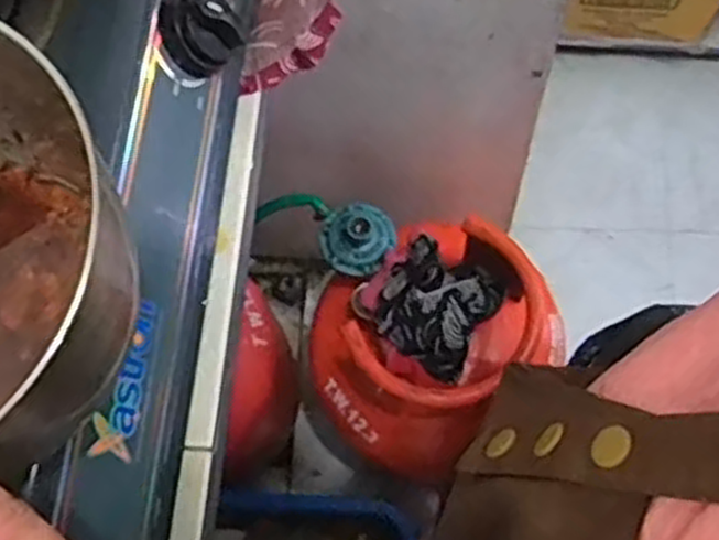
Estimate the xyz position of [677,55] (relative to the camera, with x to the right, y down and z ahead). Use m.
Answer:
(0.520, -0.350, 1.408)

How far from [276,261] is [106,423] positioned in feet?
3.395

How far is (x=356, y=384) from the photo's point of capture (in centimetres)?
100.2

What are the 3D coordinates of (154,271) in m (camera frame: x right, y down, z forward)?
(-0.115, 0.001, 0.494)

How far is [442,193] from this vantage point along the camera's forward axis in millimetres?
1071

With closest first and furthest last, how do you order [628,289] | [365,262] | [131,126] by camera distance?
[131,126]
[365,262]
[628,289]

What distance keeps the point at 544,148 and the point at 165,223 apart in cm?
109.7

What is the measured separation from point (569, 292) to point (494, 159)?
445 millimetres

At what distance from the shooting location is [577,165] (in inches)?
58.25

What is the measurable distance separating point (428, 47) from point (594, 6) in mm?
679

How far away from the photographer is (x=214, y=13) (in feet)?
1.645

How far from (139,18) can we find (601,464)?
36.0 cm

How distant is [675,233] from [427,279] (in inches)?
26.74

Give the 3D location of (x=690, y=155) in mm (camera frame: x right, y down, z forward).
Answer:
(545, -188, 1419)

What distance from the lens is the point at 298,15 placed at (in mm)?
604

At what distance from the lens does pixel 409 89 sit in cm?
88.6

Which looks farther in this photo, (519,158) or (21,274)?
(519,158)

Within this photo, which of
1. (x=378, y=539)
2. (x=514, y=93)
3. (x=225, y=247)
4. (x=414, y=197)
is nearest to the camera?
(x=225, y=247)

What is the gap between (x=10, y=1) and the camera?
494 millimetres

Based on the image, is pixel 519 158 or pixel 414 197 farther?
pixel 414 197

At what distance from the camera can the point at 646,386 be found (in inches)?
12.49

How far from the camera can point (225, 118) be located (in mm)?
541

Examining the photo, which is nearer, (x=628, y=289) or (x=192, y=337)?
(x=192, y=337)
